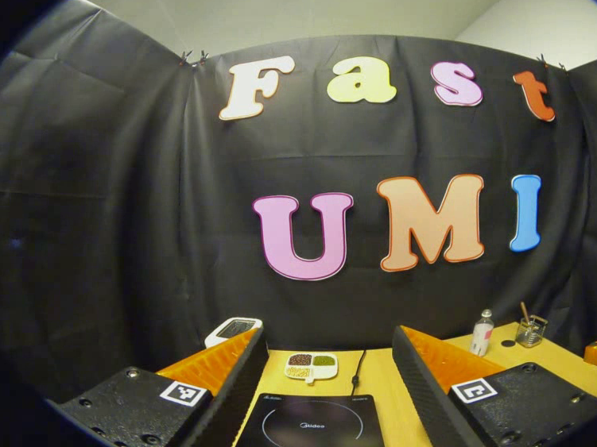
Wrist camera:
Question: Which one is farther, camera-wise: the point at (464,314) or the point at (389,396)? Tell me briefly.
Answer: The point at (464,314), by depth.

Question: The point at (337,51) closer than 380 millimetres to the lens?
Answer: No

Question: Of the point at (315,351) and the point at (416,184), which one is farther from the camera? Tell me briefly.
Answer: Probably the point at (315,351).

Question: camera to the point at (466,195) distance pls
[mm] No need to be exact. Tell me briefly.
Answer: I'd estimate 608 millimetres.

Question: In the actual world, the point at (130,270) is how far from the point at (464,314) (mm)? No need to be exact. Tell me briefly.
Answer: roughly 1052 millimetres

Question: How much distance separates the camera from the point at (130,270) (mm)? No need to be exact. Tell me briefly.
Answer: That's 617 millimetres.

